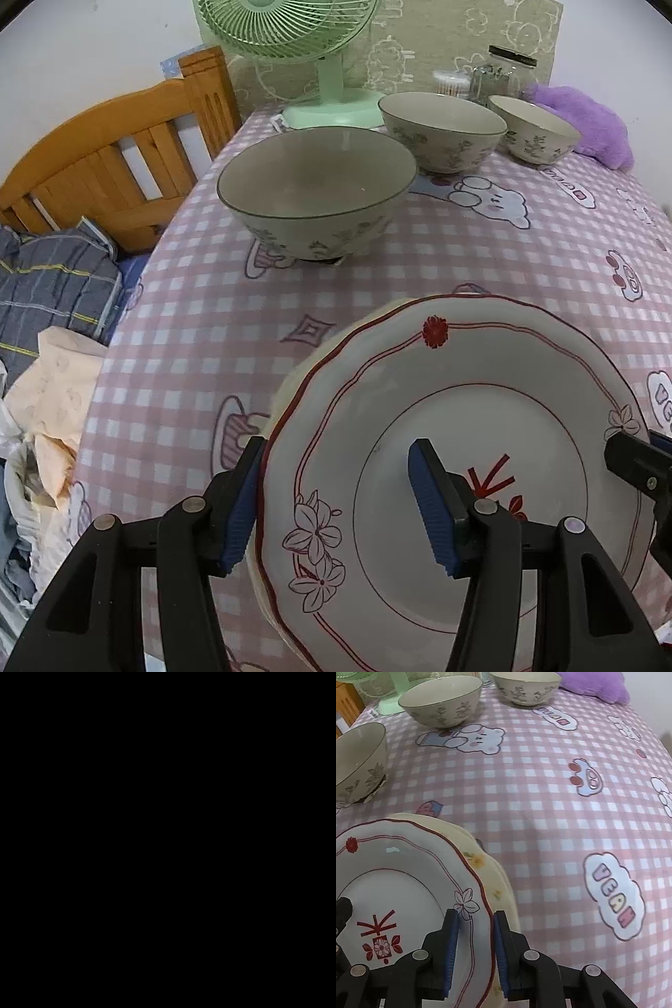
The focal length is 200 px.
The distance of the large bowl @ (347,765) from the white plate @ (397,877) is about 8.2 inches.
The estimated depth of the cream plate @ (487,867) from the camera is 5.3 inches.
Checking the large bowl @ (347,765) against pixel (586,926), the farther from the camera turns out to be the large bowl @ (347,765).
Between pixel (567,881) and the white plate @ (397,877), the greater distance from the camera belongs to pixel (567,881).
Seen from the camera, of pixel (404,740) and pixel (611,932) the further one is pixel (404,740).
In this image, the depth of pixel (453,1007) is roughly 3.3 inches.
